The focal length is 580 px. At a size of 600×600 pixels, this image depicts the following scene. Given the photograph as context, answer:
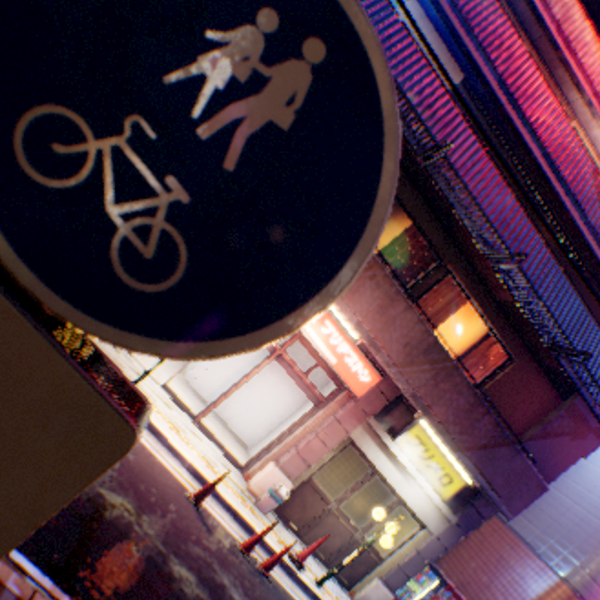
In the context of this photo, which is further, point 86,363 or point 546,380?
point 546,380

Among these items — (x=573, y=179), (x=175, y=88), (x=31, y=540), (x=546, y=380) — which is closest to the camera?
(x=175, y=88)

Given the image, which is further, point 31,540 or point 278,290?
point 31,540

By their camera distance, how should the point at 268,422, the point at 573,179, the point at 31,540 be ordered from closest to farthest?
1. the point at 31,540
2. the point at 573,179
3. the point at 268,422

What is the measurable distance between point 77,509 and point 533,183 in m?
13.6

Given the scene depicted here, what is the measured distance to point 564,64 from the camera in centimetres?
1665

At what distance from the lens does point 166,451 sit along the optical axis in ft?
36.0

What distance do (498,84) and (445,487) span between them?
960 centimetres

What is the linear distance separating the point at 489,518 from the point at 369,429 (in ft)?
29.1

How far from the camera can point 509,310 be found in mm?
13364

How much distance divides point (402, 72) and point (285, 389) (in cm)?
847

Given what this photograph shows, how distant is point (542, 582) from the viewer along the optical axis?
1512cm

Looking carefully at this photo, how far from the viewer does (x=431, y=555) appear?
13.6 meters

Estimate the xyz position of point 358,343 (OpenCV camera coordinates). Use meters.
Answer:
(1.28, 1.02, 12.61)

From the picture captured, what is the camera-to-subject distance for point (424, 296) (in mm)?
13752

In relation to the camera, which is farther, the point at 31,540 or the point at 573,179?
the point at 573,179

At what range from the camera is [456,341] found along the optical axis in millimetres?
14441

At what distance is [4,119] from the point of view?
2.46 feet

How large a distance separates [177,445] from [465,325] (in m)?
7.63

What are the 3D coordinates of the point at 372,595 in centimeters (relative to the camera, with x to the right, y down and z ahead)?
(180, 734, 1345)

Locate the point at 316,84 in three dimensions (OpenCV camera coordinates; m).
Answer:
(0.02, -0.26, 0.79)

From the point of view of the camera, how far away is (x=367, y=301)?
12.1m

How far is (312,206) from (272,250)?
0.26 ft
